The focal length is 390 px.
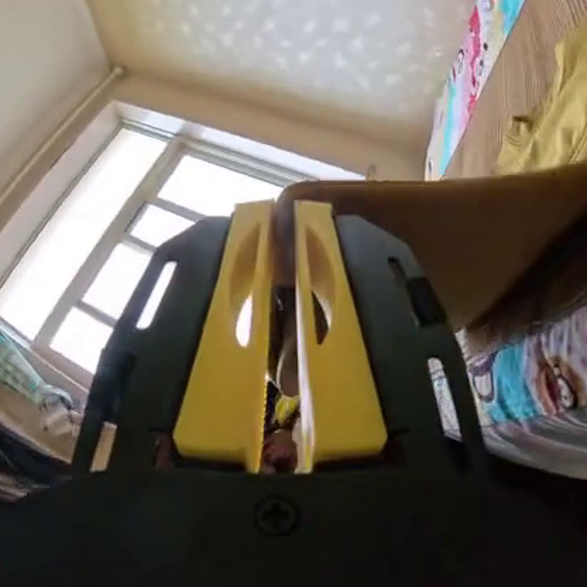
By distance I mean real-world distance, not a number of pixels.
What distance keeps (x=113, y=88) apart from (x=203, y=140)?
3.105ft

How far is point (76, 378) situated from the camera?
7.410 ft

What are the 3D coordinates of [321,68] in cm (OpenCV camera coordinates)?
(17.3, -127.9, 201.2)

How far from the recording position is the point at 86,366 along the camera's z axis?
2.349 metres

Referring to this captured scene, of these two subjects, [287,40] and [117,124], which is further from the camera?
[117,124]

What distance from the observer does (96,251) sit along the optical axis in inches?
102.64

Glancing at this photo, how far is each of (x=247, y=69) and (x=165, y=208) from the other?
3.833 feet

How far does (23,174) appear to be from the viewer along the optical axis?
2313mm

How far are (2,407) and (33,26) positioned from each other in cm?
251.2

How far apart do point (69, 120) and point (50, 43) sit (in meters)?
0.620

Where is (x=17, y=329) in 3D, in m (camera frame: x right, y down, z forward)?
(-1.824, 0.318, 2.268)

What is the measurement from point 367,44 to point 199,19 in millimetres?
1086

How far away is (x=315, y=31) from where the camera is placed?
1.797m

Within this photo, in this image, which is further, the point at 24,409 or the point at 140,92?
the point at 140,92

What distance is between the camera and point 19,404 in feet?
6.327

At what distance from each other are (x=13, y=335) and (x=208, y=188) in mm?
1710

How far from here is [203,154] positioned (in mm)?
2798

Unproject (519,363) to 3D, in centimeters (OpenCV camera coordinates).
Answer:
(25.5, 8.8, 41.2)

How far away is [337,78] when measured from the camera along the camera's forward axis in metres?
2.034

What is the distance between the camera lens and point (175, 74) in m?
2.543
